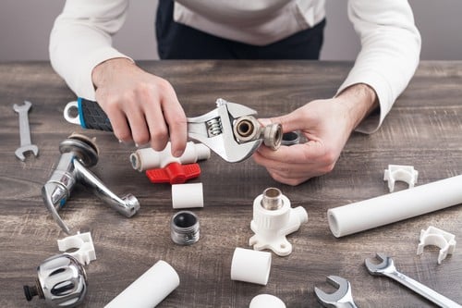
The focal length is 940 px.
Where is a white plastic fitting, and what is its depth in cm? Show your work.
Pixel: (167, 157)
Edges: (130, 161), (209, 151)
Apparent size = sqrt((209 - 130)^2 + (161 - 151)^2) = 80 px
Actual size ≈ 9.5 cm
Distance from the camera = focal length * actual size / apparent size = 940 * 9.5 / 80 = 111.6 cm
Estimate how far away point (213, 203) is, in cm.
108.9
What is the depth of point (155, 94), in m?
1.071
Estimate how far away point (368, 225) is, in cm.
103.9
